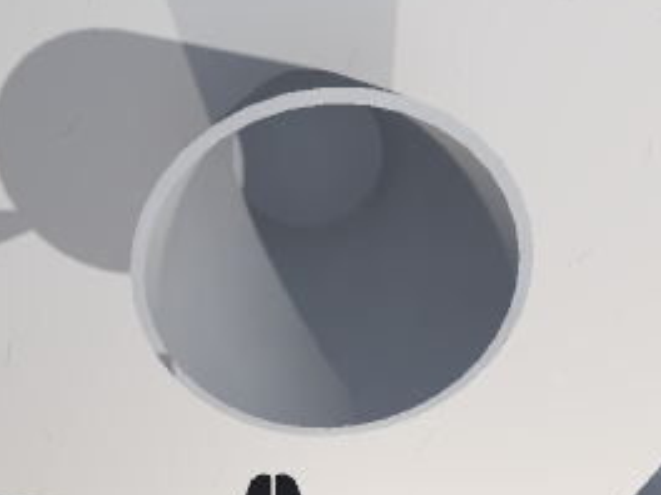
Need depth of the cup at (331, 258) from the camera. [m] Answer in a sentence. The cup at (331, 258) sits about 0.208m away.
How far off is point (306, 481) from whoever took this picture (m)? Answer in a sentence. The camera is 0.301m from point (306, 481).
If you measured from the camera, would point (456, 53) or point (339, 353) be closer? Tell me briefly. Looks like point (339, 353).
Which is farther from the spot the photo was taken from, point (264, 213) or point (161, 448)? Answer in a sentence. Point (161, 448) is the more distant one.
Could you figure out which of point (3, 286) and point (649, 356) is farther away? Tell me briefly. Point (649, 356), I'd say.
